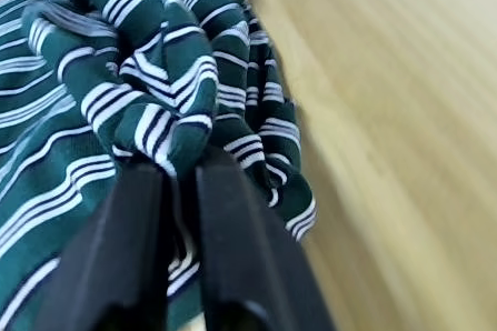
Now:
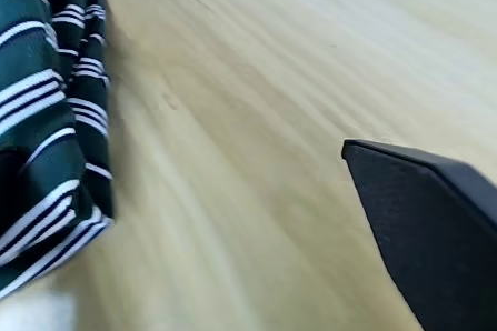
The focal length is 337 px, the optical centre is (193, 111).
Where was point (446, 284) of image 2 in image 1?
on the gripper
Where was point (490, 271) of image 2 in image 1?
on the gripper
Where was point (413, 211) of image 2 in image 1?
on the gripper
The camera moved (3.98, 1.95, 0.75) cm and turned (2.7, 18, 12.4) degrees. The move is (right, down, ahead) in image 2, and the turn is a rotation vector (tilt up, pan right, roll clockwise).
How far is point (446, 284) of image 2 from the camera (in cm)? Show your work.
Same point in image 1: it moves with the camera, so can't triangulate
Depth ≈ 6.0 cm
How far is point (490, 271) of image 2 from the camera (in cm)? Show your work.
Same point in image 1: it moves with the camera, so can't triangulate
Depth ≈ 5.0 cm
